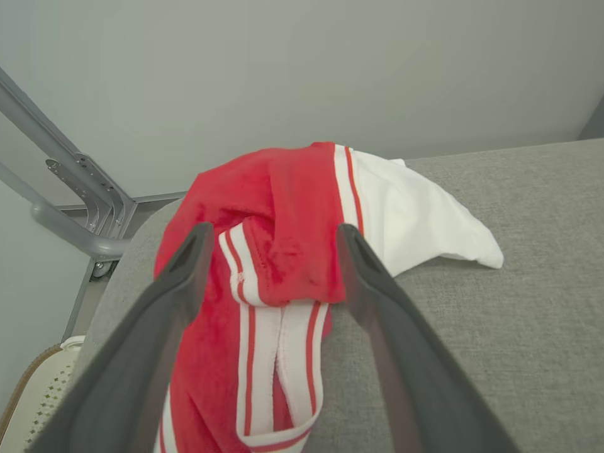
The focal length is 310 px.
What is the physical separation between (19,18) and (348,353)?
552 mm

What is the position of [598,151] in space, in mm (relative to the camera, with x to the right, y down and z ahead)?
(202, -51, 220)

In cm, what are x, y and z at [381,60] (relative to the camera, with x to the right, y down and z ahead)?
(10.9, -22.8, 42.4)

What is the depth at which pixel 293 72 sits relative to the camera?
1.413 ft

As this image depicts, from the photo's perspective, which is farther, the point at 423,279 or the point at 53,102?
the point at 53,102

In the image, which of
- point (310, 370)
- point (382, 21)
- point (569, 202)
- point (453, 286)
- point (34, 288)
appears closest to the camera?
point (310, 370)

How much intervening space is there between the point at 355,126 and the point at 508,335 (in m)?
0.41

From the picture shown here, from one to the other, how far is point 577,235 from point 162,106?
505 millimetres

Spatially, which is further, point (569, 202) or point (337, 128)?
point (337, 128)

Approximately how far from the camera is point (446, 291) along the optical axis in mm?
175

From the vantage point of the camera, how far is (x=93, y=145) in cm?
51.3

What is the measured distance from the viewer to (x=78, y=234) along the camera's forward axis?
51.6 cm

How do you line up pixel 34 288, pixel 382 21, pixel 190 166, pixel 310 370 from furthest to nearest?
pixel 190 166, pixel 34 288, pixel 382 21, pixel 310 370

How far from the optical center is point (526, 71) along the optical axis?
0.44m

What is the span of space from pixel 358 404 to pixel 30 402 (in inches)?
18.89

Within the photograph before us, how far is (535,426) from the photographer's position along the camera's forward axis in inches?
5.39

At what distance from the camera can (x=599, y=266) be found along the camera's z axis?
0.560ft

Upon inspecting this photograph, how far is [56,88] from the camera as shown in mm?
421

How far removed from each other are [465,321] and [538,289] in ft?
0.14

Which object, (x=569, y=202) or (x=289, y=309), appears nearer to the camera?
(x=289, y=309)

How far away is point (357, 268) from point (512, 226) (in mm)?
146

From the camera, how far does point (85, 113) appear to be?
0.46 m

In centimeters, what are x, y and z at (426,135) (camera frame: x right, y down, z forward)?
(20.6, -15.1, 52.6)
